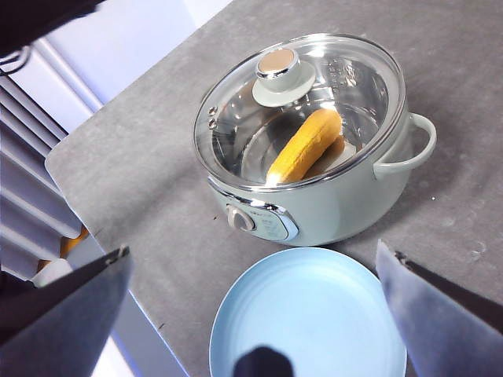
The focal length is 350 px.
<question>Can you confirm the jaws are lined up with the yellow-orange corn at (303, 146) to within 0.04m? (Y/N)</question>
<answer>N</answer>
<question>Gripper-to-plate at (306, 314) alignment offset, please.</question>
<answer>0.053m to the right, 0.194m down</answer>
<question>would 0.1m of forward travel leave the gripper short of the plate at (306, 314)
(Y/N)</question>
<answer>Y</answer>
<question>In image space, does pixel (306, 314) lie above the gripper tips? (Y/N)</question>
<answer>N</answer>
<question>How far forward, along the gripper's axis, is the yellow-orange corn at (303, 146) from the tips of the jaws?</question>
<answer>about 0.293m</answer>
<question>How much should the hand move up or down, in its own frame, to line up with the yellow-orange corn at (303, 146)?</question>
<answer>0.034m down</answer>
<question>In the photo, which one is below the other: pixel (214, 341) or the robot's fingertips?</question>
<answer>pixel (214, 341)</answer>
